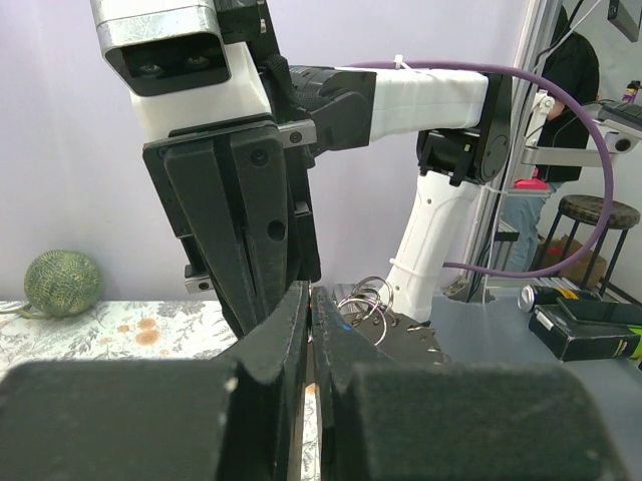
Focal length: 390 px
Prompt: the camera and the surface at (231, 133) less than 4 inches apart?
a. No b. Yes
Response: a.

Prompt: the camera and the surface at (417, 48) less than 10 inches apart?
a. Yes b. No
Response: b.

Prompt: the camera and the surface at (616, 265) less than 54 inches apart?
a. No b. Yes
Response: a.

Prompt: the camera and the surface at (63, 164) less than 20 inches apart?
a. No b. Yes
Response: a.

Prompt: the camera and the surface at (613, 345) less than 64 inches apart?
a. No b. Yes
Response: b.

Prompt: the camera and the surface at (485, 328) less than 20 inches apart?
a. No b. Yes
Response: a.

